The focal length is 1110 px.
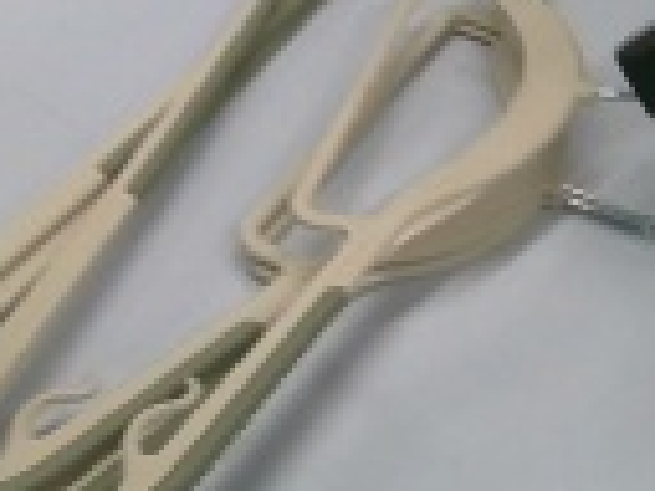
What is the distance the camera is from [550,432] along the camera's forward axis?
295mm

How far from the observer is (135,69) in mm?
396

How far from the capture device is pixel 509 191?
0.35 meters

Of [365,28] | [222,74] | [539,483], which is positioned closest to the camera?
[539,483]

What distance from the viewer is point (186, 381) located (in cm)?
28.9

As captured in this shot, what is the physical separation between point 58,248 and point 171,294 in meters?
0.04

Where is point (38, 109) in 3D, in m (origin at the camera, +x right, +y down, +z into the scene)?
(-0.100, -0.047, 0.377)

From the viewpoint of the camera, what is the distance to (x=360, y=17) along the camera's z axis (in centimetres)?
42.6

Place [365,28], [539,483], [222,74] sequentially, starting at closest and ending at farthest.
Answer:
[539,483] → [222,74] → [365,28]

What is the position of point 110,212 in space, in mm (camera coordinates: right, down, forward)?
(-68, -11, 342)

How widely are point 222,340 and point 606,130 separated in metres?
0.17

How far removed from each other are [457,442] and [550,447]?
0.077ft

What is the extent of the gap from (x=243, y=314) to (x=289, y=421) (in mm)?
33

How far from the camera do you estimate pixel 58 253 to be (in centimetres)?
32.7

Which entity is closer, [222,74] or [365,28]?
[222,74]

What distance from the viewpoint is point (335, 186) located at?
1.174 feet

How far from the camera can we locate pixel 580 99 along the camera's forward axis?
1.297 ft

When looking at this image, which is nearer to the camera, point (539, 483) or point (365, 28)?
point (539, 483)

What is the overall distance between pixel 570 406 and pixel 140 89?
0.18 m

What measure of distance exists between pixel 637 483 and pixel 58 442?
14.4 cm

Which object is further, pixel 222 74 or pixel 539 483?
pixel 222 74

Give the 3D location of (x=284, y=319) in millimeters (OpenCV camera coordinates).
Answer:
(-12, 20, 301)

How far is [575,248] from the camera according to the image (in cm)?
34.3
